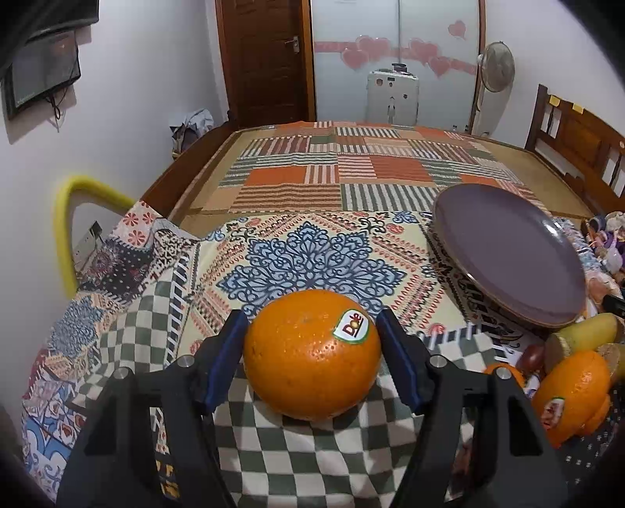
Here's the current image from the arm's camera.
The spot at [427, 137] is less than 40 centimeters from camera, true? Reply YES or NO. NO.
